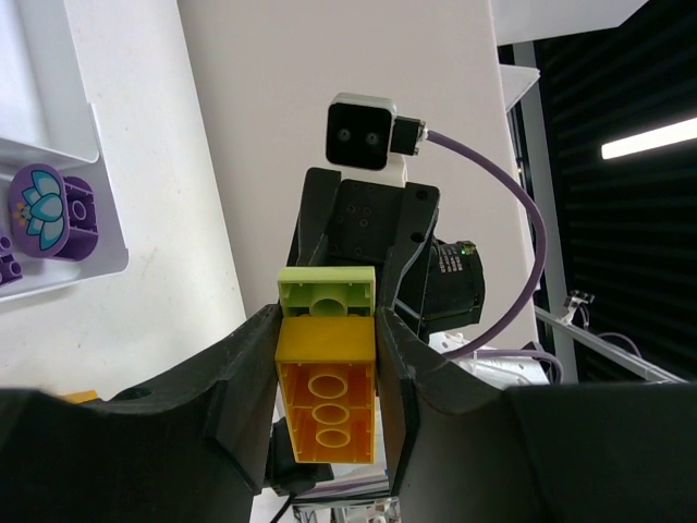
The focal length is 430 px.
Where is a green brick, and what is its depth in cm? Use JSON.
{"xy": [316, 291], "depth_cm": 14.8}
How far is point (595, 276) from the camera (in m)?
3.598
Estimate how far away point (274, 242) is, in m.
0.803
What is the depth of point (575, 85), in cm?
335.0
